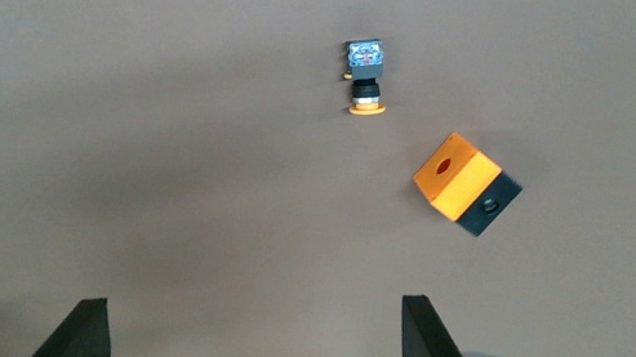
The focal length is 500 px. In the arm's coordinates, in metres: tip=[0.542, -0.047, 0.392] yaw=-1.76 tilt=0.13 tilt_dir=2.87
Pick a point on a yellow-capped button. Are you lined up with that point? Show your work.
Yellow-capped button: pixel (364, 77)
Spot straight below the gripper: (278, 91)
Offset right in the image: about 0.090 m
Offset up in the image: about 0.018 m
Image right, in the arm's axes = (cos(yaw), sin(yaw)) = (cos(-1.76), sin(-1.76)) = (-0.188, -0.982)
Image up, in the arm's axes = (-sin(yaw), cos(yaw)) = (0.982, -0.188)
Move = offset right * image right + offset up * image up = 0.090 * (-0.188, -0.982) + 0.018 * (0.982, -0.188) = (0.001, -0.092) m
Goal = tip + move = (0.542, -0.047) + (0.001, -0.092) = (0.543, -0.139) m
Length of the move = sqrt(0.001^2 + (-0.092)^2) = 0.092 m
Lined up (within 0.02 m)? 0.092 >= 0.02, so no
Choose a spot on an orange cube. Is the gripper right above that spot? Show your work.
Orange cube: pixel (466, 182)
Spot straight below the gripper: (278, 91)
Offset right in the image: about 0.189 m
Offset up in the image: about -0.081 m
Image right, in the arm's axes = (cos(yaw), sin(yaw)) = (cos(-1.76), sin(-1.76)) = (-0.188, -0.982)
Image up, in the arm's axes = (-sin(yaw), cos(yaw)) = (0.982, -0.188)
Move = offset right * image right + offset up * image up = 0.189 * (-0.188, -0.982) + (-0.081) * (0.982, -0.188) = (-0.115, -0.170) m
Goal = tip + move = (0.542, -0.047) + (-0.115, -0.170) = (0.427, -0.217) m
Length of the move = sqrt((-0.115)^2 + (-0.170)^2) = 0.205 m
Lined up (within 0.02 m)? 0.205 >= 0.02, so no
